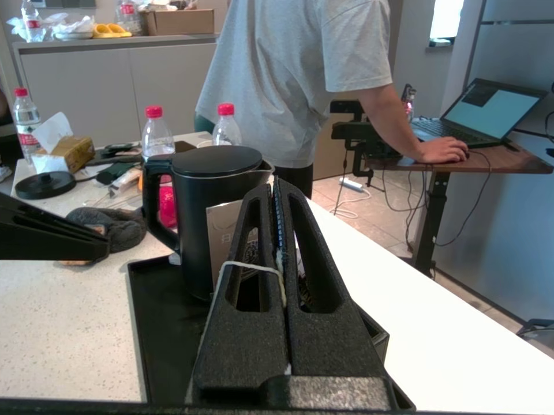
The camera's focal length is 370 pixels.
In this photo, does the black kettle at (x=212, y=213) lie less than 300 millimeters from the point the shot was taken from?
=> nope
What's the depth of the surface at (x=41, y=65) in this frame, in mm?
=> roughly 1755 millimeters
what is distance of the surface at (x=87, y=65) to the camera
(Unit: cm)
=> roughly 186 centimeters
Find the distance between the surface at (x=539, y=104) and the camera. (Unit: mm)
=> roughly 1253 millimeters
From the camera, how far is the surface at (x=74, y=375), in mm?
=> roughly 399 millimeters
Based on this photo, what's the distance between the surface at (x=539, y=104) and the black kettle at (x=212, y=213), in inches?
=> roughly 50 inches
